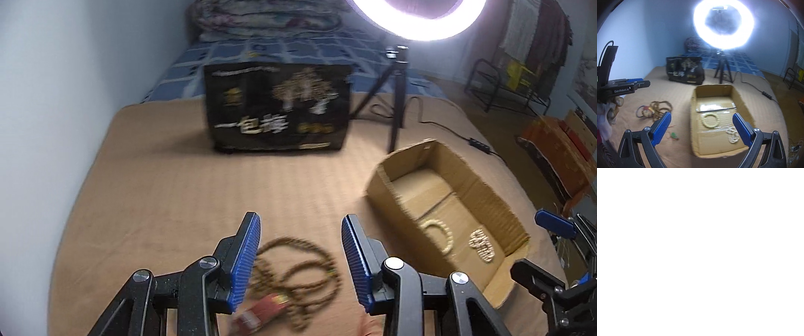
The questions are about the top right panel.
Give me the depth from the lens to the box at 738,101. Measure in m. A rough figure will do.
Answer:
0.28 meters
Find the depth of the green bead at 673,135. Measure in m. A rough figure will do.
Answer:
0.22 meters
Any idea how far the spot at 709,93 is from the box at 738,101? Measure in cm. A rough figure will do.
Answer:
13 centimeters
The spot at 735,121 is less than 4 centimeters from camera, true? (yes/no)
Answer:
no
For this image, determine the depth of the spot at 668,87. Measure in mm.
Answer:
432 millimeters
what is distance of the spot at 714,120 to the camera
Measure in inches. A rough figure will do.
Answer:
10 inches
